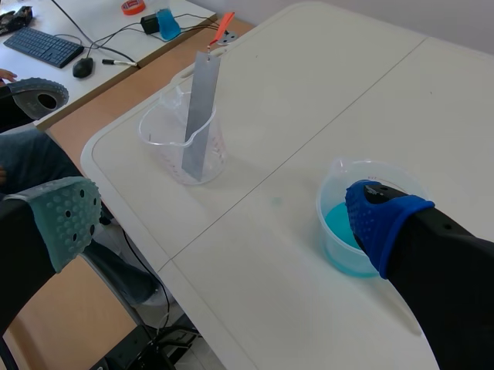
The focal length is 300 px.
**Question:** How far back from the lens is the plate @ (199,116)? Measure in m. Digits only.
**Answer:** 0.366

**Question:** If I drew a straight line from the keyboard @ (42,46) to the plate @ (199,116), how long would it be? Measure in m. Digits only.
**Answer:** 1.121

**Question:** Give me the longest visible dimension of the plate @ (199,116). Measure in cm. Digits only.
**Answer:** 14.2

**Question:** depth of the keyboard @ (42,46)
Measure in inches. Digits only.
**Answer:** 43.8

